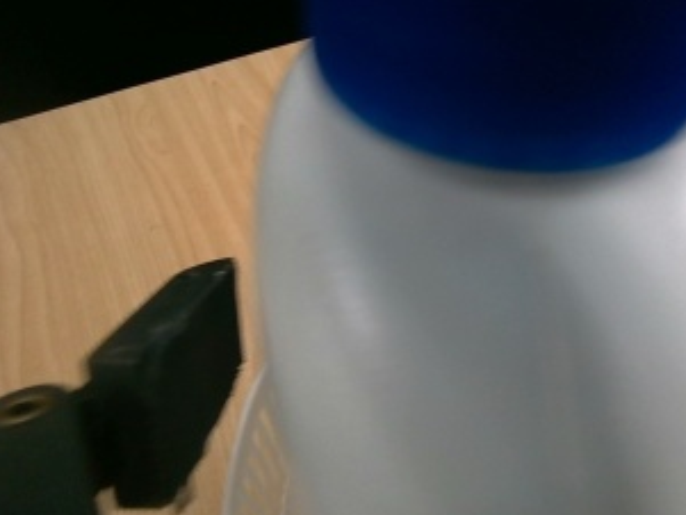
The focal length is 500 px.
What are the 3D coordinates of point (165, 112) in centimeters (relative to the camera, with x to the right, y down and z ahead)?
(-14.5, -11.9, 41.9)

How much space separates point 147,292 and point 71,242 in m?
0.073

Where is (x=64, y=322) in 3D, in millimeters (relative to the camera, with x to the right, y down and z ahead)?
(-154, 36, 289)

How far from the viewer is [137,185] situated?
1.188ft

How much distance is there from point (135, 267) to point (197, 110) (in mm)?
166

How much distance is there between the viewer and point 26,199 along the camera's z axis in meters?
0.360

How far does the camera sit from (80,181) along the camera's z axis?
36.9cm

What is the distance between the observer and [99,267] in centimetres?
31.4

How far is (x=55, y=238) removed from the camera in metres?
0.333

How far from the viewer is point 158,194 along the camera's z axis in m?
0.354

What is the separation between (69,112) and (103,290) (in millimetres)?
205

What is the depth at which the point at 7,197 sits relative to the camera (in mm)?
363

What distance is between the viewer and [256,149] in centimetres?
38.1

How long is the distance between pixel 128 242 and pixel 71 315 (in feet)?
0.188

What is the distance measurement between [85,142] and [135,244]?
130mm

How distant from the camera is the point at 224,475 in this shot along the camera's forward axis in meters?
0.226

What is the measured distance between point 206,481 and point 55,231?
0.205 meters

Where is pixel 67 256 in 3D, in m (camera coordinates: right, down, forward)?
(-0.171, -0.001, 0.322)
